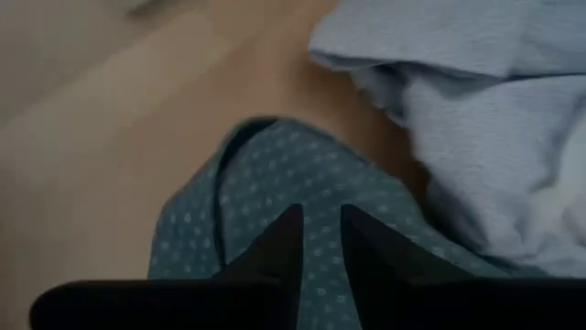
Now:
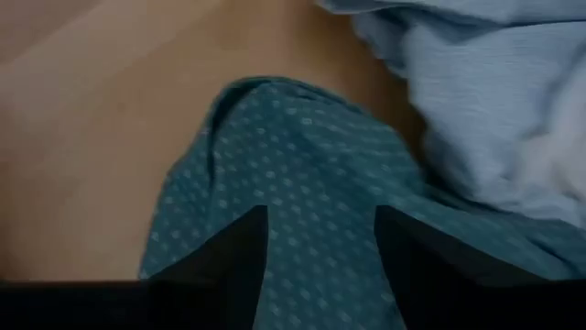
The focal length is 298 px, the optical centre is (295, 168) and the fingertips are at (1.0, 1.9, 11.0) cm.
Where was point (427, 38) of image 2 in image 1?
[426, 93]
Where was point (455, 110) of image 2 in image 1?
[461, 164]
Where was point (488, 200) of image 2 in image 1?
[500, 253]
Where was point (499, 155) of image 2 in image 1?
[508, 209]
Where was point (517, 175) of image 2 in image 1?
[529, 227]
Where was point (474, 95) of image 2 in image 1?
[479, 149]
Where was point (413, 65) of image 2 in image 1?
[414, 119]
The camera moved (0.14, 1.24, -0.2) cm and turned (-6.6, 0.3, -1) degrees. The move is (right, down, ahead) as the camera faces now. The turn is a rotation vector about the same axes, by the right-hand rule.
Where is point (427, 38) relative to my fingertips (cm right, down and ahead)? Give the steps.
Same point in image 1: (426, 93)
Lens distortion: small, but the shift is too small to rely on once the turn is undone
Depth ≈ 15.3 cm
Right of the camera ≈ 6.9 cm
Down from the camera ≈ -6.8 cm
From the fingertips = (right, down, depth) - fingertips = (6.9, -6.8, 15.3) - (1.0, 1.9, 11.0) = (5.9, -8.7, 4.3) cm
Would the fingertips close on that exact spot? no
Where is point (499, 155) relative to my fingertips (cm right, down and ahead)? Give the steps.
Same point in image 1: (508, 209)
Lens distortion: small
Corrected for the turn = (508, 209) rotated by (6.6, -0.3, 1) degrees = (503, 178)
Shift in y = 178 - 155 = 23 px
Pixels from centre = 178 - 168 = 10 px
Depth = (focal length × move down - pixels from centre × move ahead) / shift = (298 × 1.24 - 10 × (-0.2)) / 23 = (369.52 - (-2)) / 23 = 371.52 / 23 = 16.2 cm
Right of the camera ≈ 11.3 cm
Down from the camera ≈ -0.7 cm
From the fingertips = (right, down, depth) - fingertips = (11.3, -0.7, 16.2) - (1.0, 1.9, 11.0) = (10.3, -2.6, 5.2) cm
Would the fingertips close on that exact spot? no
